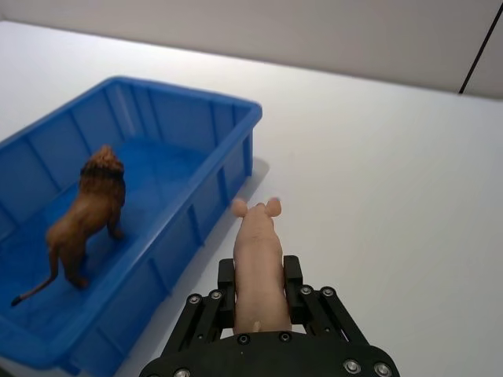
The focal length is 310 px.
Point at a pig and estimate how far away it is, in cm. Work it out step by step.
Pixel: (257, 260)
Endpoints: (234, 266), (282, 263)
Span in the image = sqrt((282 - 234)^2 + (266 - 263)^2) = 48 px
Real span: about 2.5 cm
Depth = focal length * real span / span in the image = 310 * 2.5 / 48 = 16.1 cm
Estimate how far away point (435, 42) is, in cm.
40.6
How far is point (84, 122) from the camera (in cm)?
30.8
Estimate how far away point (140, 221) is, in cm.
28.1
